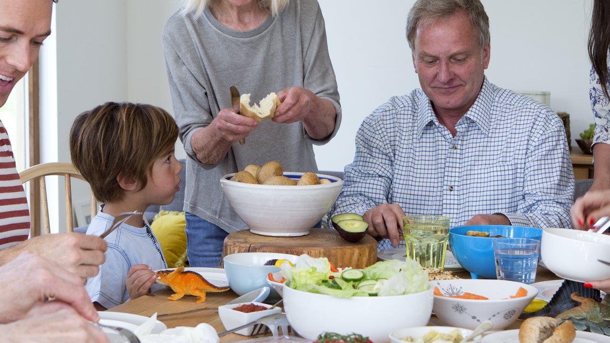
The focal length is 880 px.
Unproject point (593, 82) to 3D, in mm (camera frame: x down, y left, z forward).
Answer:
(-268, -870, 2631)

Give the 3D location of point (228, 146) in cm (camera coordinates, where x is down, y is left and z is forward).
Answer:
(-7, 20, 234)

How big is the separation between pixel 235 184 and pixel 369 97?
3.83 metres

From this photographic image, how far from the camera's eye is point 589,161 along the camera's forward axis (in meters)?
4.74

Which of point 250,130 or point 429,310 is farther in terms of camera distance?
point 250,130

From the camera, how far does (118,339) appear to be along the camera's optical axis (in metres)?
1.33

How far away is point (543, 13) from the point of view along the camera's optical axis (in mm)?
5288

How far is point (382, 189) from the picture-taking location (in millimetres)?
2646

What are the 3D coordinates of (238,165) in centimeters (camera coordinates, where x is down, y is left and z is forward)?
(-2, 20, 261)

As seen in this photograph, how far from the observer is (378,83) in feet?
18.4

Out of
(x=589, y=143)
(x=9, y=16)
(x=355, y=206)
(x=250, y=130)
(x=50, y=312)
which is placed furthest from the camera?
(x=589, y=143)

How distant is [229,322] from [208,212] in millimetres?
1177

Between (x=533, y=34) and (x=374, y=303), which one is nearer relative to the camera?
(x=374, y=303)

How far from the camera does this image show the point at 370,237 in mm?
1967

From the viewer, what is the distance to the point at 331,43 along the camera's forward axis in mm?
5645

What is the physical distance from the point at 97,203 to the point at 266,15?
0.94 m

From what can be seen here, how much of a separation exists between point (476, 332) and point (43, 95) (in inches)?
167

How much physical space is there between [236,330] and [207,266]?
4.15 feet

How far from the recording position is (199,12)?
8.28 ft

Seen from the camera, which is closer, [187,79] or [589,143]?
[187,79]

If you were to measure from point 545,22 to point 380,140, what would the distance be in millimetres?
2965

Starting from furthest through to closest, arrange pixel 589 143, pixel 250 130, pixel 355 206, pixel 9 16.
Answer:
pixel 589 143, pixel 355 206, pixel 250 130, pixel 9 16

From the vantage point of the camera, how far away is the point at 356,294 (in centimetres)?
132
